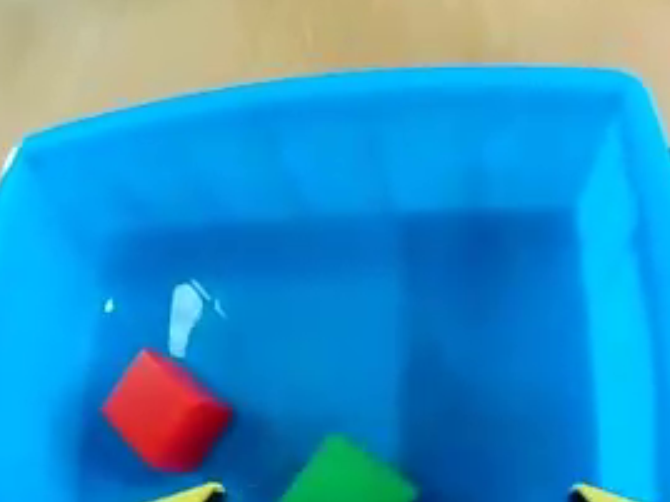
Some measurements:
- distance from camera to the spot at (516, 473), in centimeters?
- about 15.6 cm
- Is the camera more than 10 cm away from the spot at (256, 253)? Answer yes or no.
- yes
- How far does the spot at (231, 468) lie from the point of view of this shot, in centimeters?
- about 18.0 cm
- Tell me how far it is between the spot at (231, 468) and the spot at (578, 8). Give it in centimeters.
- about 140.2 cm
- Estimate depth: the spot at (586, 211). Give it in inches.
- about 7.0 in
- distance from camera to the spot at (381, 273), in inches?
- about 7.8 in
